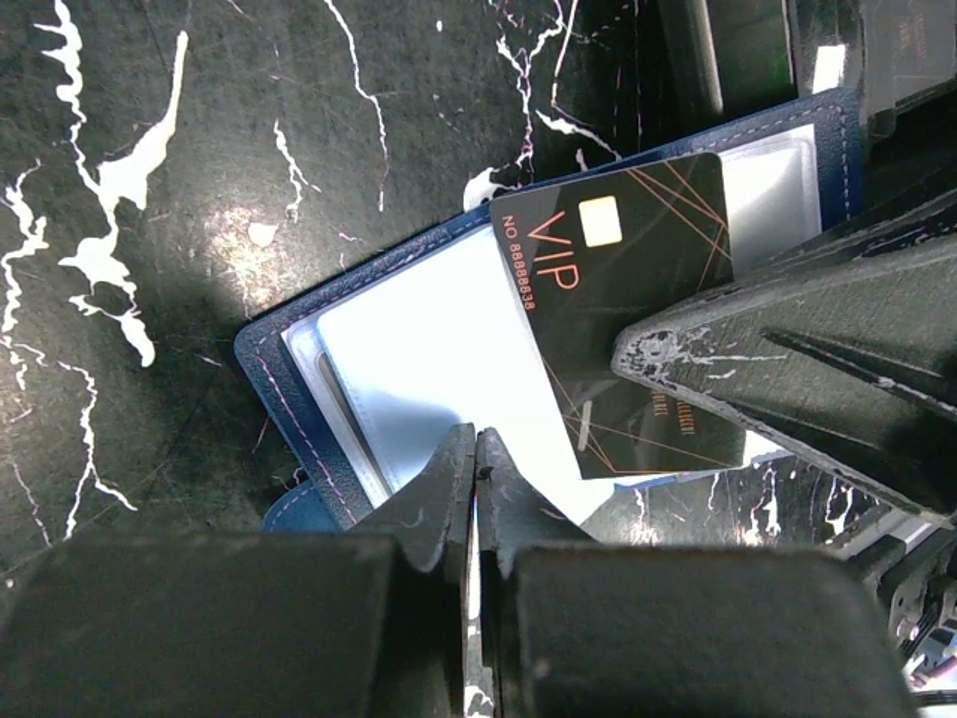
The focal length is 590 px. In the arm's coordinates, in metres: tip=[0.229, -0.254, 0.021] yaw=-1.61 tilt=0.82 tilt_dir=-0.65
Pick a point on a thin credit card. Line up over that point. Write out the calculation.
Thin credit card: at (603, 250)
Spot straight below the gripper: (447, 425)
Gap right in the image ≈ 0.029 m
Gap up in the image ≈ 0.047 m
Image right, in the arm's axes = (cos(yaw), sin(yaw)) = (cos(-1.61), sin(-1.61)) = (-0.039, -0.999)
Image up, in the arm's axes = (-sin(yaw), cos(yaw)) = (0.999, -0.039)
Move = gap right × image right + gap up × image up = 0.029 × (-0.039, -0.999) + 0.047 × (0.999, -0.039) = (0.046, -0.031) m
New position = tip + move = (0.229, -0.254) + (0.046, -0.031) = (0.275, -0.285) m
Length of the move = √(0.046² + (-0.031)²) = 0.055 m
Lined up to begin with (within 0.02 m)? 0.055 ≥ 0.02, so no
